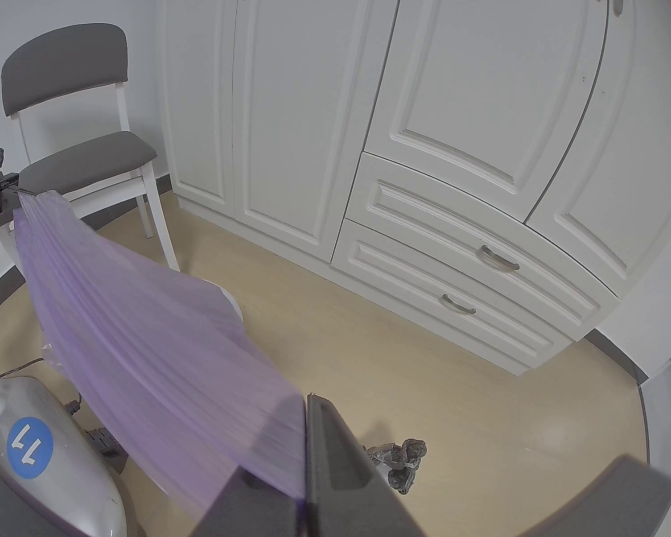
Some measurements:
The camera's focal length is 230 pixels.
Depth check: which is nearer the camera, the point at (290, 347) or the point at (391, 295)? Return JSON.

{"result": "point at (290, 347)"}

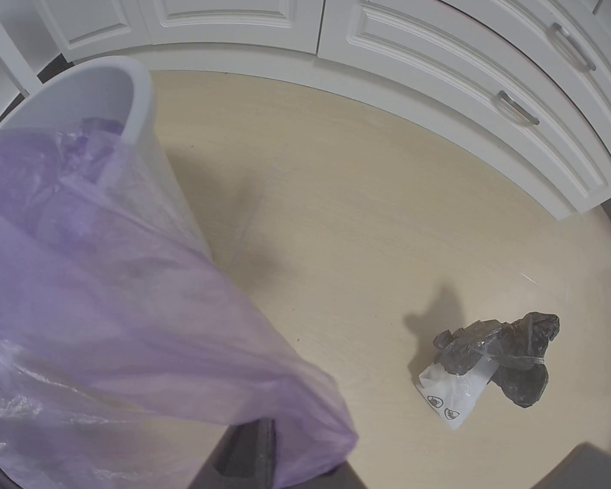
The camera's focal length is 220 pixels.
Depth check: which is nearer the camera, the point at (416, 240) or the point at (367, 101)? Return JSON.

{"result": "point at (416, 240)"}

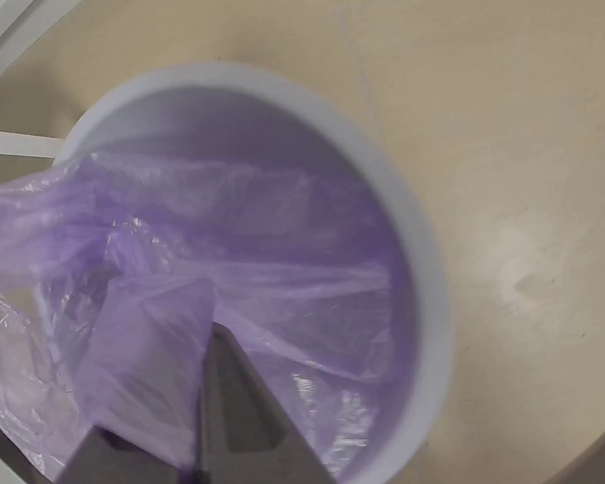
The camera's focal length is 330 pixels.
Depth check: which is nearer the camera, the point at (153, 55) or the point at (477, 83)? Return JSON.

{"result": "point at (477, 83)"}

